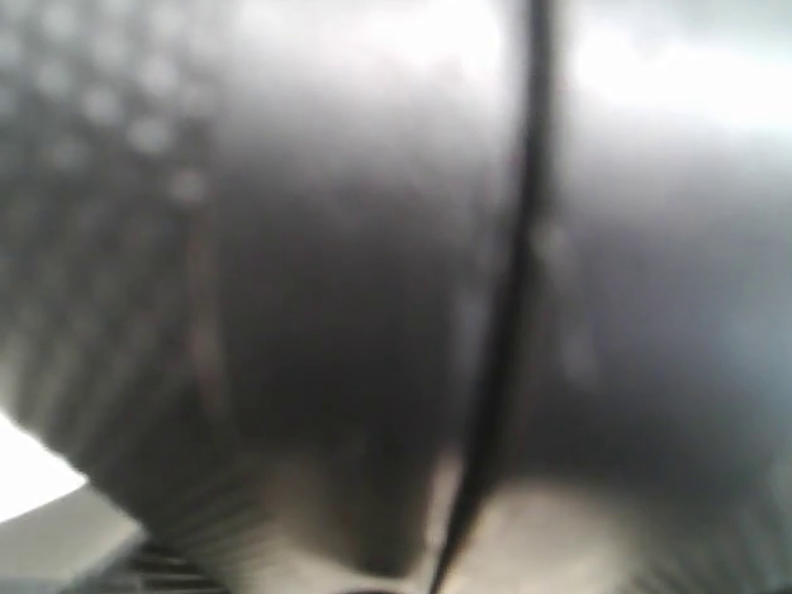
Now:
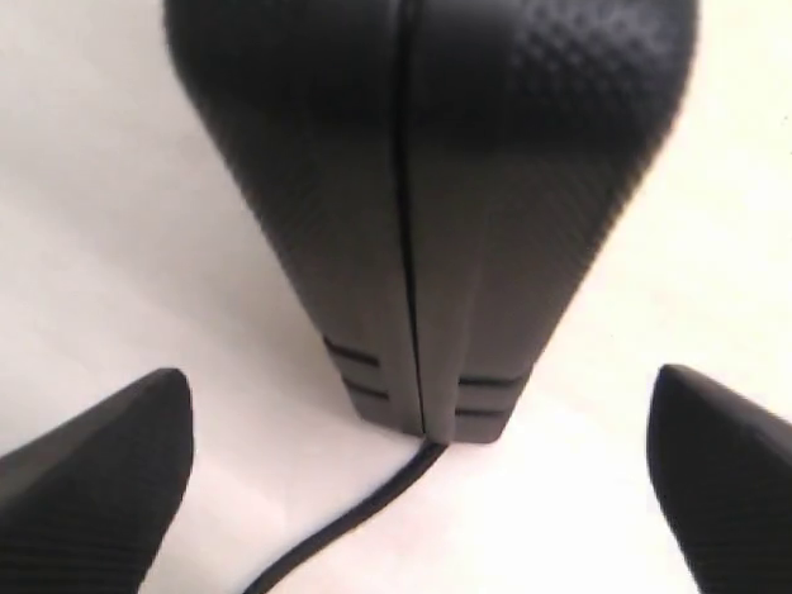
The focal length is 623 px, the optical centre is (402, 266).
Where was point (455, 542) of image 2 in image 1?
out of view
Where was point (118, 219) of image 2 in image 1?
out of view
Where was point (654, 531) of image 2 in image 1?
out of view
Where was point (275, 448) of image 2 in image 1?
out of view
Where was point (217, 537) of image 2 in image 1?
out of view
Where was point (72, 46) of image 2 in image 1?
out of view
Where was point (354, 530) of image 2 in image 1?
out of view
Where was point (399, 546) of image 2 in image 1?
out of view
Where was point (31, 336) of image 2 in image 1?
out of view
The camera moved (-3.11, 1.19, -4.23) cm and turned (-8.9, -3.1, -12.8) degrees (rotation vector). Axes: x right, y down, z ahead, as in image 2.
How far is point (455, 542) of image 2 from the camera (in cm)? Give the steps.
In image 1: out of view, so can't triangulate
Estimated depth ≈ 24.5 cm
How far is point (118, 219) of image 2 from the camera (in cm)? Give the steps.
In image 1: out of view, so can't triangulate
Estimated depth ≈ 27.0 cm
